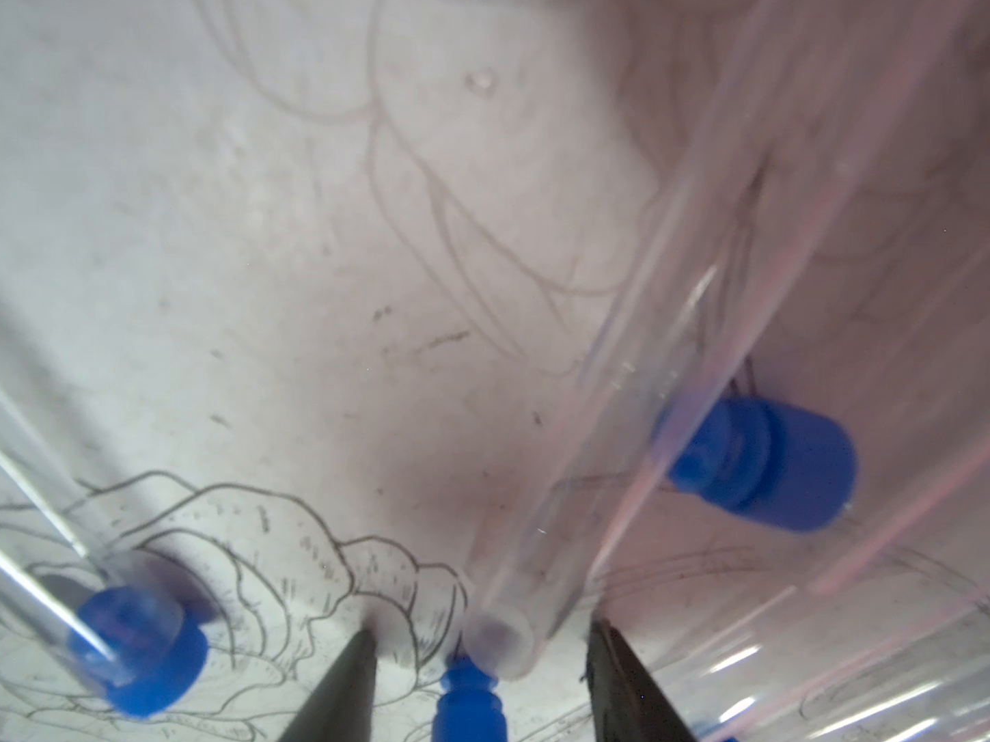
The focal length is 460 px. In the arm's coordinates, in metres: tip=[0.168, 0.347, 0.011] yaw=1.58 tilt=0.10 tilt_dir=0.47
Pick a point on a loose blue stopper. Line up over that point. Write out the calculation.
Loose blue stopper: at (466, 736)
Where the gripper would land: (489, 660)
Gap right in the picture: about -0.005 m
Gap up in the picture: about -0.004 m
Picture right, in the arm's axes = (cos(yaw), sin(yaw)) = (cos(1.58), sin(1.58)) = (-0.009, 1.000)
Picture up, in the arm's axes = (-sin(yaw), cos(yaw)) = (-1.000, -0.009)
Move = gap right * picture right + gap up * picture up = -0.005 * (-0.009, 1.000) + (-0.004) * (-1.000, -0.009) = (0.004, -0.005) m
Goal = tip + move = (0.168, 0.347) + (0.004, -0.005) = (0.172, 0.342) m
Length of the move = sqrt(0.004^2 + (-0.005)^2) = 0.006 m
Lined up before the move (within 0.02 m)? 0.006 < 0.02, so yes
